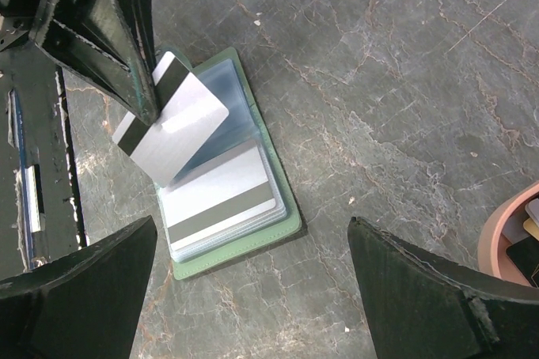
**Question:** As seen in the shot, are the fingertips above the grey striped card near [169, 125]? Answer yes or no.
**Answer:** no

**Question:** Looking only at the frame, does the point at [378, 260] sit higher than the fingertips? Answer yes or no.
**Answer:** no

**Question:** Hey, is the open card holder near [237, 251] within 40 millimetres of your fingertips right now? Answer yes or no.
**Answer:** no

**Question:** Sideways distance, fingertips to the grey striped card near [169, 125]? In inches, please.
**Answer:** 2.2 inches left

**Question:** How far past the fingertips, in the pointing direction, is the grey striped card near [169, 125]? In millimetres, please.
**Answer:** 93 millimetres

